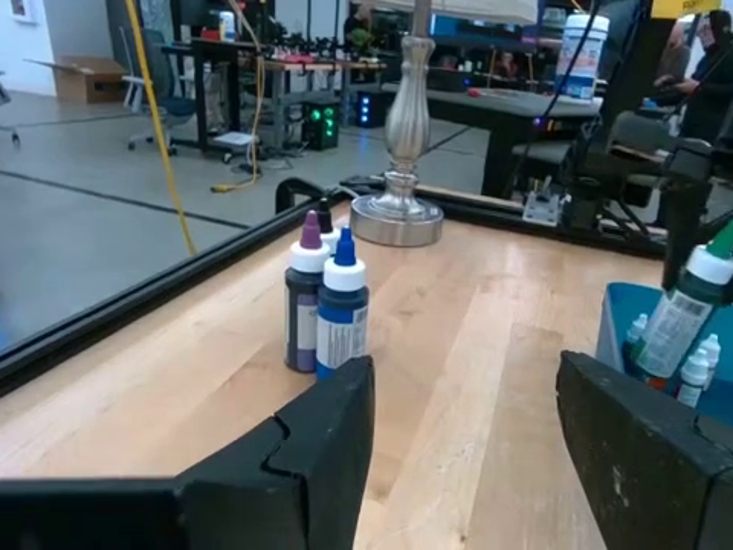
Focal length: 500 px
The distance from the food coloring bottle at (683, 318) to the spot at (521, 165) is 0.80 meters.
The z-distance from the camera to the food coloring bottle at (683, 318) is 0.30 meters.
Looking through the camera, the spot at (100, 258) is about 2.33 meters away.
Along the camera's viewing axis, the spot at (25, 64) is 5.28 meters out.
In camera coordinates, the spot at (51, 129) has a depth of 4.52 meters.
